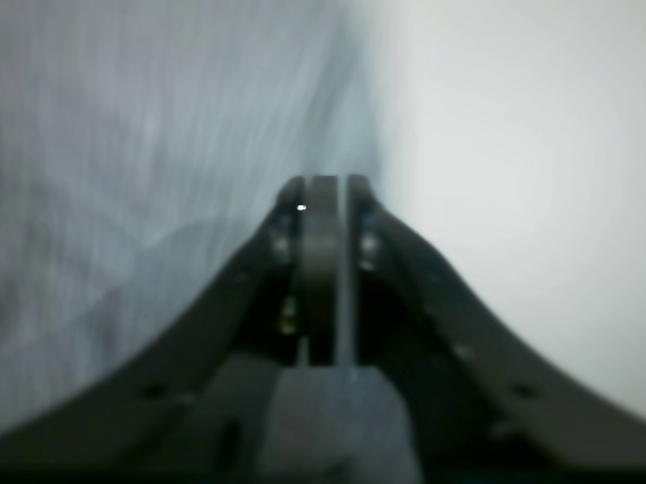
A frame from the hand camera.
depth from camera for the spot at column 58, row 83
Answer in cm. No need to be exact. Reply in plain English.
The depth of the spot at column 58, row 83 is 15 centimetres.
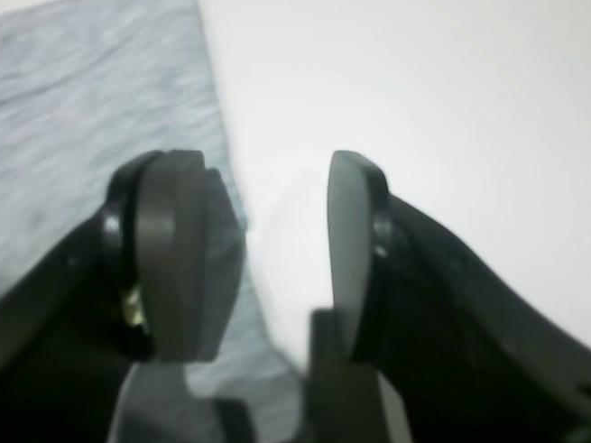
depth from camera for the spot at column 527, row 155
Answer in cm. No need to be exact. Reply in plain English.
The depth of the spot at column 527, row 155 is 12 centimetres.
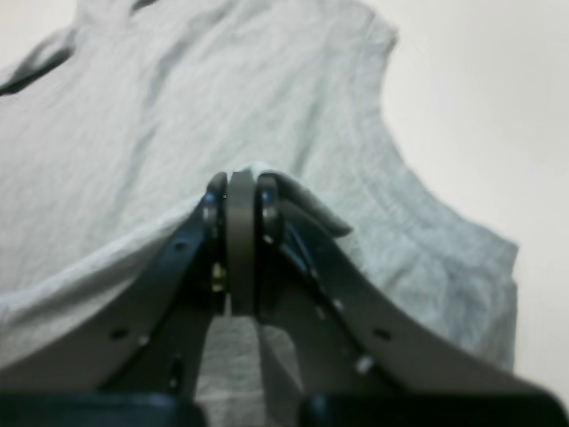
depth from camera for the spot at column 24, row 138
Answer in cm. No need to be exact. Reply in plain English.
The depth of the spot at column 24, row 138 is 30 centimetres.
